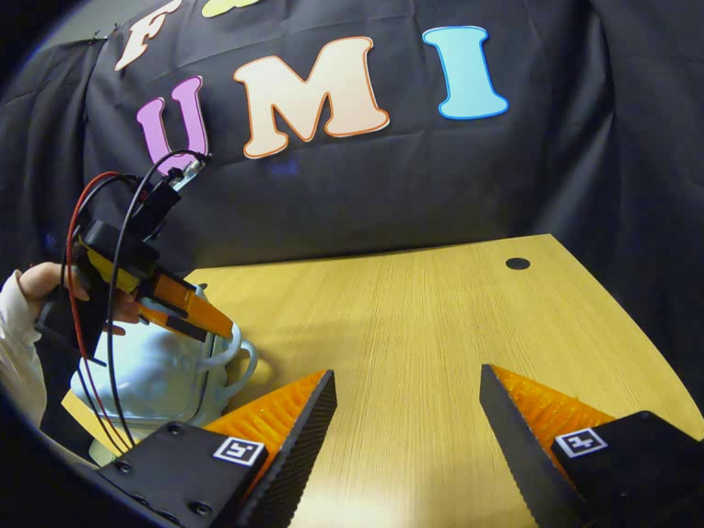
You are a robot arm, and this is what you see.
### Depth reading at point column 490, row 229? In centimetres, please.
69.2 cm

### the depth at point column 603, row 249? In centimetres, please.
63.5 cm

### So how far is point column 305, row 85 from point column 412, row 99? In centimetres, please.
26.1 cm

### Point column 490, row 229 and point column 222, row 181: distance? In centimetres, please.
73.9 cm

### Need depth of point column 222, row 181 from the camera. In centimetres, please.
74.7 cm

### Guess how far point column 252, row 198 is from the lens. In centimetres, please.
76.0 cm

